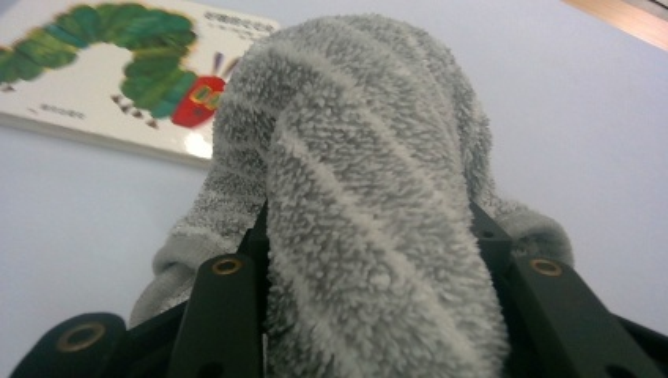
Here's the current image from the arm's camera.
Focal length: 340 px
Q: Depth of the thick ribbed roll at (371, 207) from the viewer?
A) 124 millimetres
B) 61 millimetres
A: B)
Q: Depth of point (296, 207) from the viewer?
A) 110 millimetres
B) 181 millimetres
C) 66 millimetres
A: C)
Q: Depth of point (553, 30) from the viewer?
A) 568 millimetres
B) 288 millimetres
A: B)
